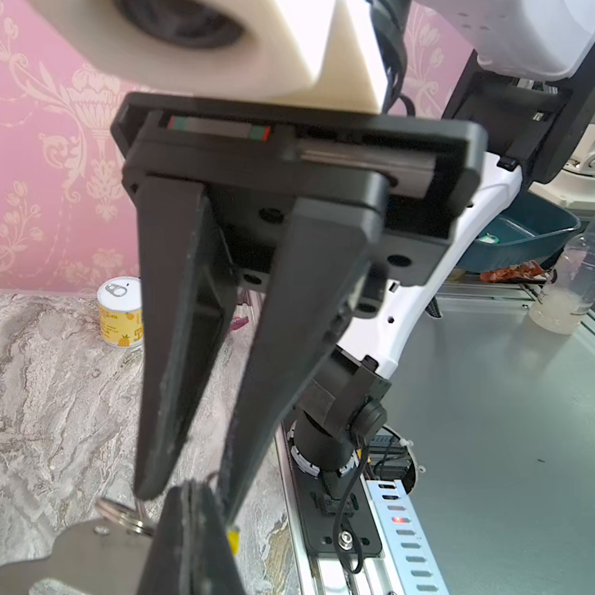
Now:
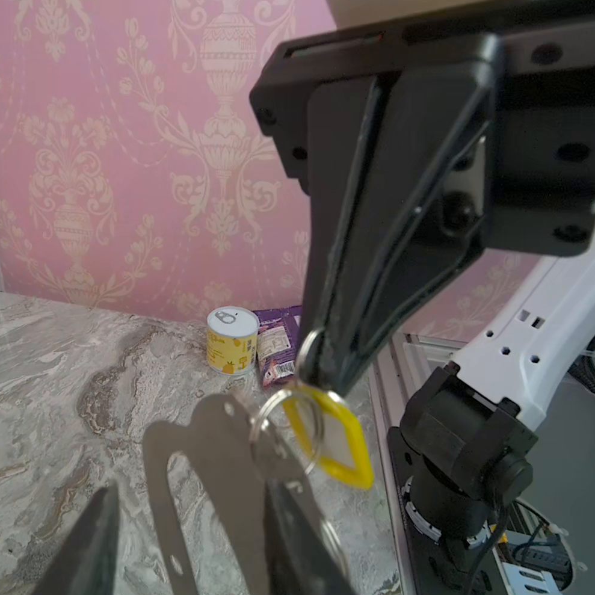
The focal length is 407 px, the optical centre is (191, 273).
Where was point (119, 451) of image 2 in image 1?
[12, 453]
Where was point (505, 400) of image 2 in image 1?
[367, 357]
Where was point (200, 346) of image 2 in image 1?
[93, 321]
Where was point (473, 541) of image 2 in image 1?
[344, 469]
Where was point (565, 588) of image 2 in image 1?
[410, 489]
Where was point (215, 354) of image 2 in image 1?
[108, 329]
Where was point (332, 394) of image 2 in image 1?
moved
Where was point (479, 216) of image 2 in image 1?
moved
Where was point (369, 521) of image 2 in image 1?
[261, 470]
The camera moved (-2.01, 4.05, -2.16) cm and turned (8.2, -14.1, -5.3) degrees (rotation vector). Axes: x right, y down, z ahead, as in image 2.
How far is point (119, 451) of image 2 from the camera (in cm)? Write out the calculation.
Match in image 1: (12, 453)
Lens distortion: small, but non-square pixels can throw off triangulation
Estimated depth ≈ 46.4 cm
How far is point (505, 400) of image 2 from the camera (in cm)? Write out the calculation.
Match in image 1: (367, 357)
Lens distortion: small, but non-square pixels can throw off triangulation
Estimated depth ≈ 31.3 cm
